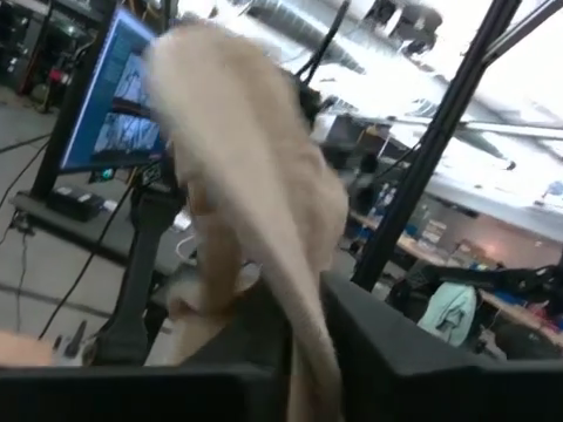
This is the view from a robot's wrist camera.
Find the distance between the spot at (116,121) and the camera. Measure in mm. approx. 1076 mm
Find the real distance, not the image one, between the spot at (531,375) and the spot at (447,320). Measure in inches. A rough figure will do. approx. 109 in
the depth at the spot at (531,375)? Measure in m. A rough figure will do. approx. 0.04 m
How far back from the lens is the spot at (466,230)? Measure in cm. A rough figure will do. approx. 516 cm
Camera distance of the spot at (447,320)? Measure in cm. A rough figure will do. approx. 250 cm
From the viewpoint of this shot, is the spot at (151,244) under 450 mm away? no
